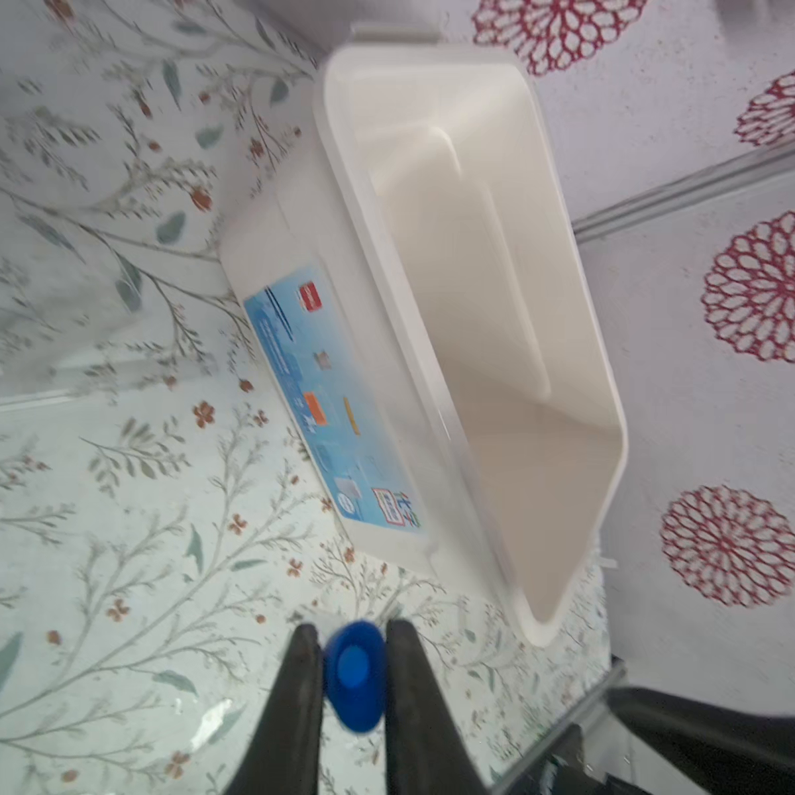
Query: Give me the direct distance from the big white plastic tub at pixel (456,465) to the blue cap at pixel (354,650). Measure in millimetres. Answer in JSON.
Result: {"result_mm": 157}
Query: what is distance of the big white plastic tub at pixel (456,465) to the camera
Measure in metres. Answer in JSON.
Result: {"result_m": 0.233}
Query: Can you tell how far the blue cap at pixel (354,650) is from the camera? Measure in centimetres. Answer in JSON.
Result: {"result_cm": 8.5}
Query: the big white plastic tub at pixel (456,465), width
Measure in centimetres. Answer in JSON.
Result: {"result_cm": 26.7}
